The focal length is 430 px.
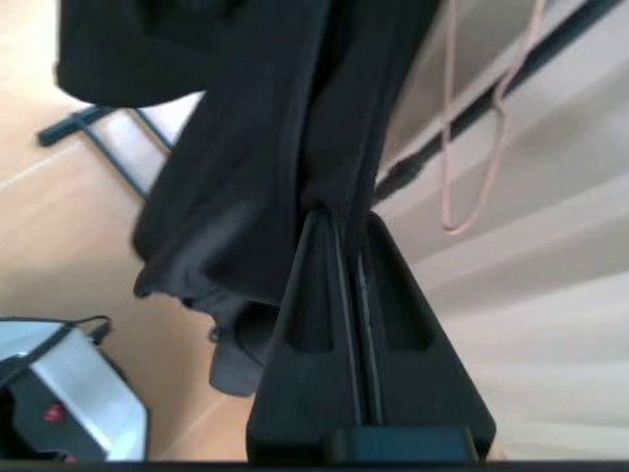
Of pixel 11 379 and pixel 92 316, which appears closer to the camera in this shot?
pixel 11 379

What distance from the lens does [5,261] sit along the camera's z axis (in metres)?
1.027

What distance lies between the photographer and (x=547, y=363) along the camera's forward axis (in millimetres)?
1009

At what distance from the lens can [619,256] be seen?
2.183ft

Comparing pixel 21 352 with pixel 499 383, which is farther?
pixel 499 383

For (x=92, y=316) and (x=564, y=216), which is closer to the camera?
(x=564, y=216)

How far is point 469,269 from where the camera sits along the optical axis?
0.936 m

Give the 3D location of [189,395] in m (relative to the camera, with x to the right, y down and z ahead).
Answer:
(-0.314, 0.401, 1.058)

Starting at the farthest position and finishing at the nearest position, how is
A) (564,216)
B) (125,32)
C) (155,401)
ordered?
1. (155,401)
2. (564,216)
3. (125,32)

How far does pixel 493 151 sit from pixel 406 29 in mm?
596

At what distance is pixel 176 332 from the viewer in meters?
1.096

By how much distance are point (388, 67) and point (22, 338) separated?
900 millimetres

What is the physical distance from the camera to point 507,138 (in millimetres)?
669

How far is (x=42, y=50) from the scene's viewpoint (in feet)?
4.063

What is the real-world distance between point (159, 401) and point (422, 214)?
774 mm

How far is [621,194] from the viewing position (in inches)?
23.52

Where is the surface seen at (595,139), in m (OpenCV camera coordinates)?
(0.383, -0.131, 0.573)

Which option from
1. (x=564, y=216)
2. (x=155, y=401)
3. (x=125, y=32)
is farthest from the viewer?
(x=155, y=401)

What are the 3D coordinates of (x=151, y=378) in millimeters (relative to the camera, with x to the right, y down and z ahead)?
(-403, 352, 1039)

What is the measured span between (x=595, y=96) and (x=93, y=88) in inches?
26.54

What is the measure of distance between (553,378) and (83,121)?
142.6 cm

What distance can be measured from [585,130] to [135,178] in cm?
105.2

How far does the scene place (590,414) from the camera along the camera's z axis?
40.74 inches
